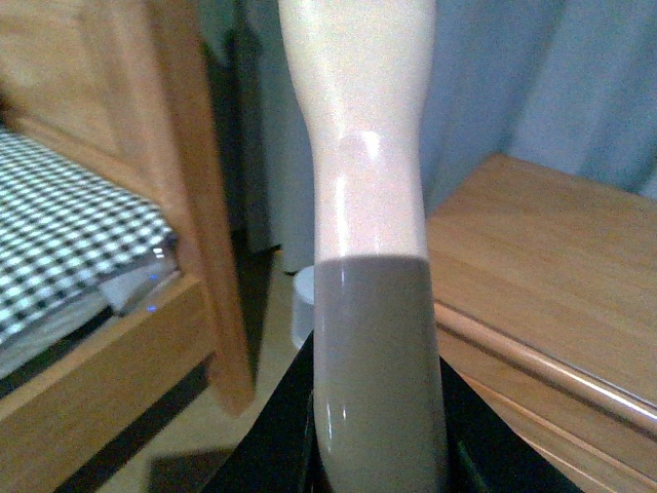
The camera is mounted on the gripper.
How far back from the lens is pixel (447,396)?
About 2.9 inches.

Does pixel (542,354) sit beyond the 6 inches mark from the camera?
Yes.

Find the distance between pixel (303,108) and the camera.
About 3.8 inches.

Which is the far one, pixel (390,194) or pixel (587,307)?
Pixel (587,307).

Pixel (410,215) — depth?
About 3.1 inches.

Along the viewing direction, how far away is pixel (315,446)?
About 2.8 inches.

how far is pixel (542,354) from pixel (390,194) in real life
About 14.7 inches.

